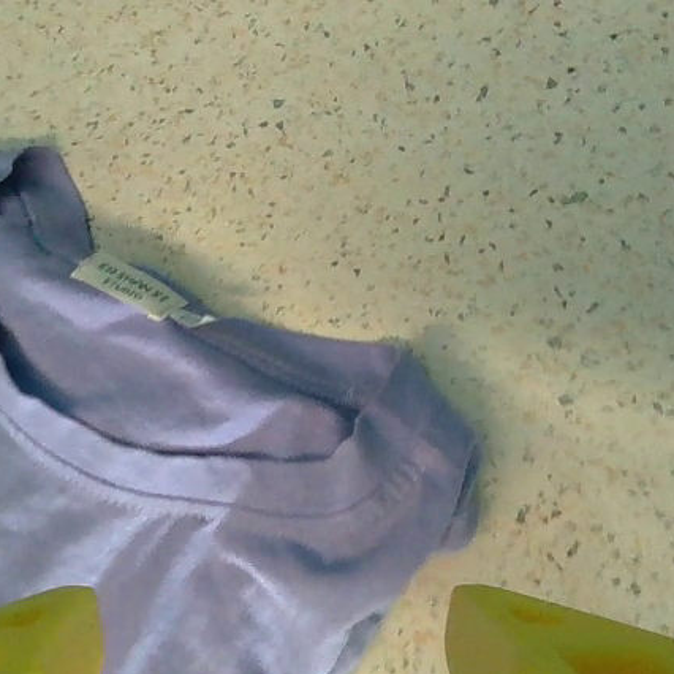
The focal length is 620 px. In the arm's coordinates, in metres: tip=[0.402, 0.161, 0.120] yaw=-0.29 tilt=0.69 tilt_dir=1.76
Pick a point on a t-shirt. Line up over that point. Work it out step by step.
T-shirt: pixel (13, 427)
Where the gripper would land: (386, 548)
Offset right in the picture ≈ -0.130 m
Offset up in the picture ≈ 0.038 m
Picture right, in the arm's axes = (cos(yaw), sin(yaw)) = (cos(-0.29), sin(-0.29)) = (0.958, -0.286)
Picture up, in the arm's axes = (-sin(yaw), cos(yaw)) = (0.286, 0.958)
Move = offset right × picture right + offset up × picture up = -0.130 × (0.958, -0.286) + 0.038 × (0.286, 0.958) = (-0.114, 0.074) m
New position = tip + move = (0.402, 0.161) + (-0.114, 0.074) = (0.288, 0.235) m
Length of the move = √((-0.114)² + 0.074²) = 0.136 m
Lined up before moving (within 0.02 m)? 0.136 ≥ 0.02, so no
